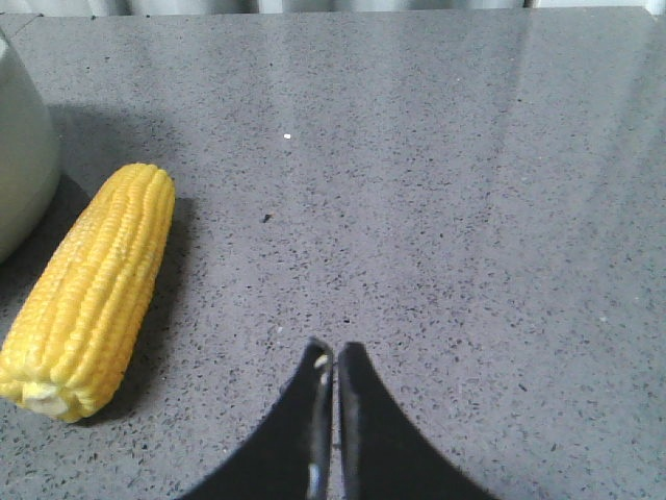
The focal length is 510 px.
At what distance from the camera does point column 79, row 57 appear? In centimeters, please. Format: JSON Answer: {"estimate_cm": 51.6}
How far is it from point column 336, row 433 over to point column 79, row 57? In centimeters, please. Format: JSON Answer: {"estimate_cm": 54.3}
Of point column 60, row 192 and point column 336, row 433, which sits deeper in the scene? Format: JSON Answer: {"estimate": "point column 60, row 192"}
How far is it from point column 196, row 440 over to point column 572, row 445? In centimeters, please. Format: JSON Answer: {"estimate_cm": 16.3}
